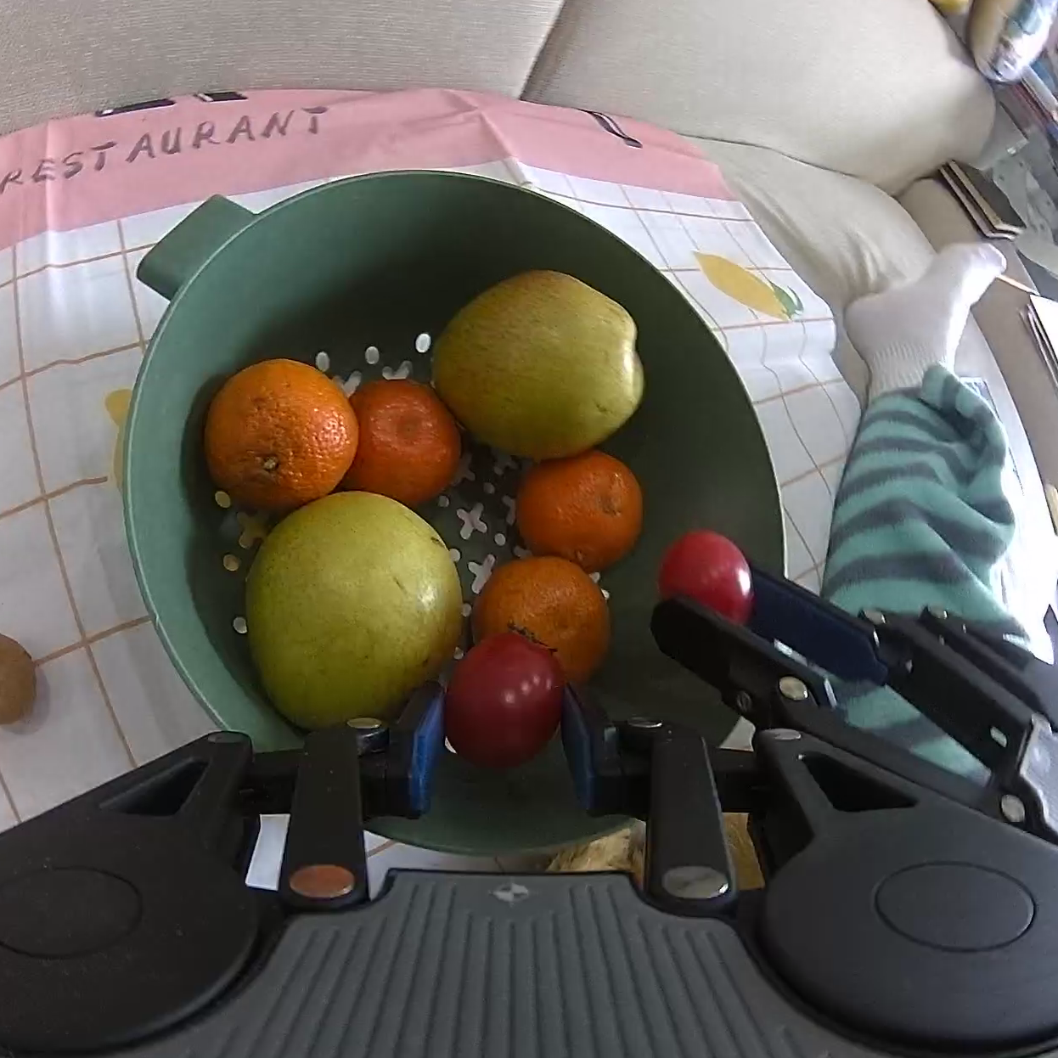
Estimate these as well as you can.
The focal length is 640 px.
To pick up the red tomato @ (x=504, y=698), how wide is it across? Answer: Roughly 1.0 in
The green bowl vs the red tomato @ (x=504, y=698), which is nearer the lens? Answer: The red tomato
Between the green bowl @ (x=353, y=272) and the red tomato @ (x=504, y=698), what's the distance? Answer: Roughly 5.6 in
